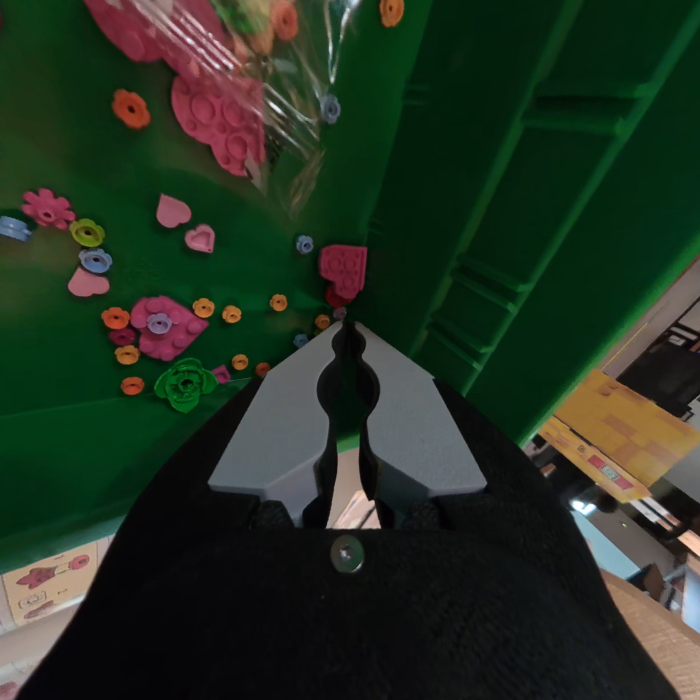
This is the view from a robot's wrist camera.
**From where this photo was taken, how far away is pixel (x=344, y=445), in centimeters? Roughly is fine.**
Maybe 14 cm.

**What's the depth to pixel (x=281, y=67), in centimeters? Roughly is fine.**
Looks like 9 cm.

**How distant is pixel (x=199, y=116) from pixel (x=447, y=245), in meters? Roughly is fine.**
Approximately 0.09 m.

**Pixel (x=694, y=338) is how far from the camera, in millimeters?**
The camera is 2711 mm from pixel (x=694, y=338).

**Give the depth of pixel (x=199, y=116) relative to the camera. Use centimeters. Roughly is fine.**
I'd estimate 8 cm.

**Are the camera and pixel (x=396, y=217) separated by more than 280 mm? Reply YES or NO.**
NO

